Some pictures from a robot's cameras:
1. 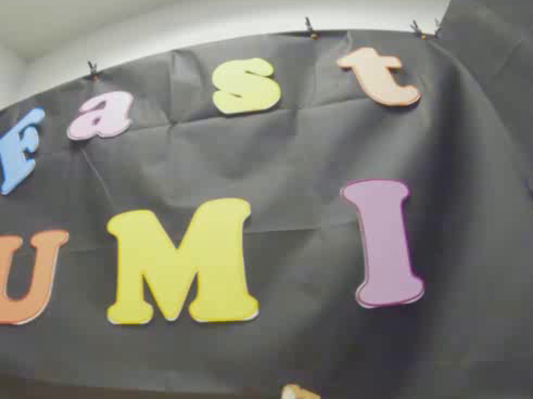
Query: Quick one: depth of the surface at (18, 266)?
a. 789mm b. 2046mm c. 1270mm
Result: a. 789mm
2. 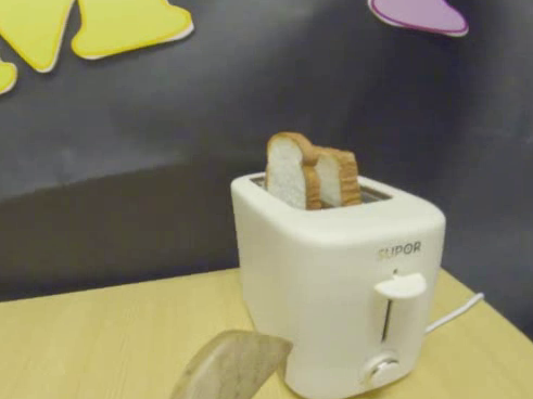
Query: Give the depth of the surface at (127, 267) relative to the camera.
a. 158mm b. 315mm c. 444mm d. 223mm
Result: c. 444mm
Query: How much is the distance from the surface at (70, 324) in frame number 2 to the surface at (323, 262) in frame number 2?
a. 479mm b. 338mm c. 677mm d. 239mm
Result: b. 338mm
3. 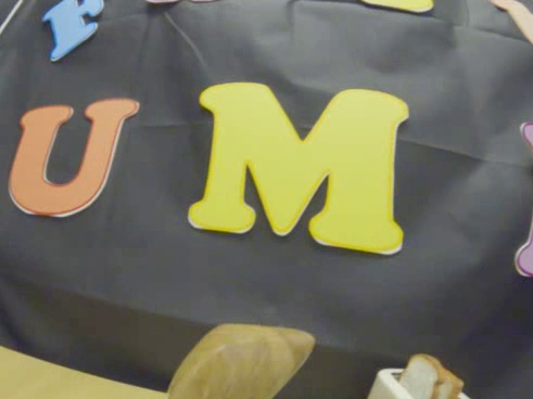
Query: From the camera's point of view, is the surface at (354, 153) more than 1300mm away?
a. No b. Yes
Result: a. No
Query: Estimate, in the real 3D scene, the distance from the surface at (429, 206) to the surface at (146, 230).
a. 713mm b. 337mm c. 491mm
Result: c. 491mm
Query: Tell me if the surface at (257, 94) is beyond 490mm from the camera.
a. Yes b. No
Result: a. Yes
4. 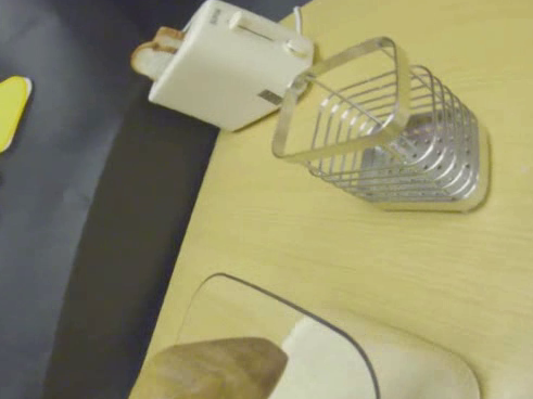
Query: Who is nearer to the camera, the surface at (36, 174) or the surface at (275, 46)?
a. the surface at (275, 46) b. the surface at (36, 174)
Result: a. the surface at (275, 46)
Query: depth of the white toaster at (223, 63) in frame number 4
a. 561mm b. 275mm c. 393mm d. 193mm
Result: c. 393mm
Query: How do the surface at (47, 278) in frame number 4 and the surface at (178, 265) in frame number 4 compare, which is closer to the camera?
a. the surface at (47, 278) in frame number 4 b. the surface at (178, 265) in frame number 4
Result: a. the surface at (47, 278) in frame number 4
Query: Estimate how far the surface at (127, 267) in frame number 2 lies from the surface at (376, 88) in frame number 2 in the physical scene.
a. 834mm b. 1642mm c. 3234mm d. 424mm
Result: d. 424mm
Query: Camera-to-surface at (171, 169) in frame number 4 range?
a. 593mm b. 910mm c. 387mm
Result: a. 593mm
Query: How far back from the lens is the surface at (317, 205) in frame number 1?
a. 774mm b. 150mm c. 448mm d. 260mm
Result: a. 774mm
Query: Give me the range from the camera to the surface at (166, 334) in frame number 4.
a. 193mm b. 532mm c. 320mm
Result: b. 532mm
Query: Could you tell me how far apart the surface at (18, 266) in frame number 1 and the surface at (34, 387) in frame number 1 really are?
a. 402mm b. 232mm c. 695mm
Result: a. 402mm
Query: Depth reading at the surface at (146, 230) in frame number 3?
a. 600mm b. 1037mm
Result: a. 600mm
